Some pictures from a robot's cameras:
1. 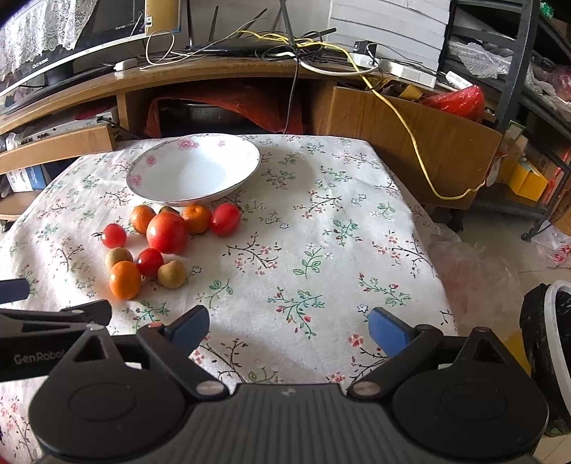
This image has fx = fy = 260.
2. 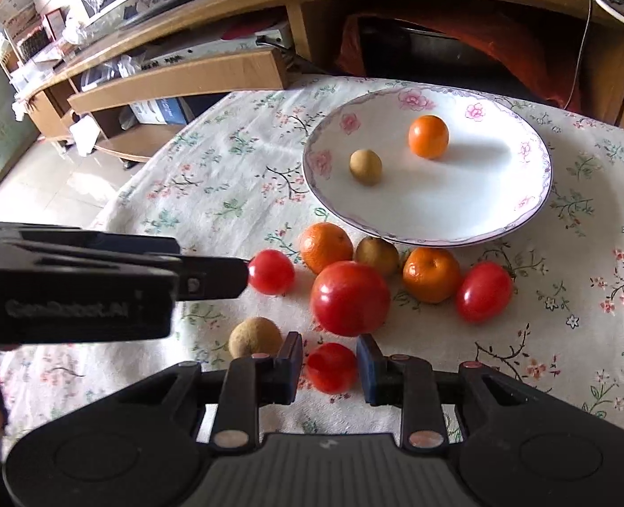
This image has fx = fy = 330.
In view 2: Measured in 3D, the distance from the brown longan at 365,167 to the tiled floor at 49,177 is one thousand seven hundred thirty-nine millimetres.
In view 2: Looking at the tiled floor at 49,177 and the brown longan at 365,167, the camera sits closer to the brown longan.
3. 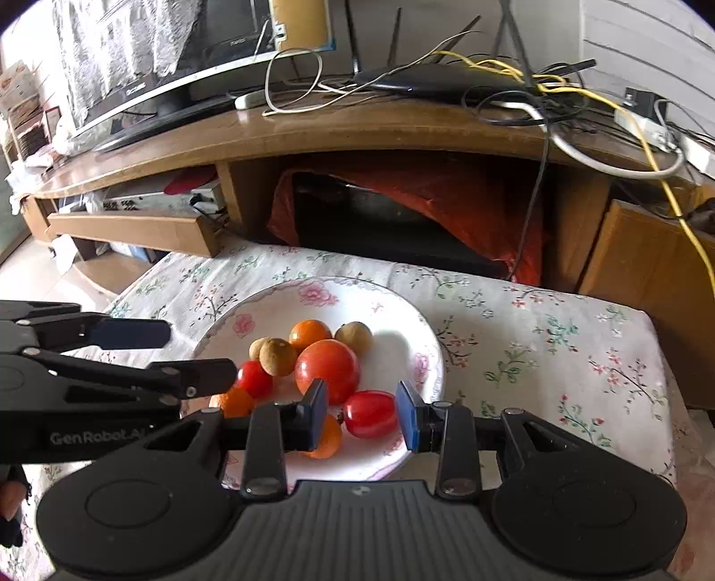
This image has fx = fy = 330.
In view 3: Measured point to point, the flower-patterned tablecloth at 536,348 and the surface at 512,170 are three hundred eight millimetres apart.
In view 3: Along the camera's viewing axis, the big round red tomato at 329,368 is two hundred three millimetres out.
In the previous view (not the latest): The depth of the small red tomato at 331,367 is one hundred fifty-four millimetres.
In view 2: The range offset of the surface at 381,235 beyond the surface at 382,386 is eighty-seven millimetres.
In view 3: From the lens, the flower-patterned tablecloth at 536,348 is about two hundred thirty-eight millimetres away.
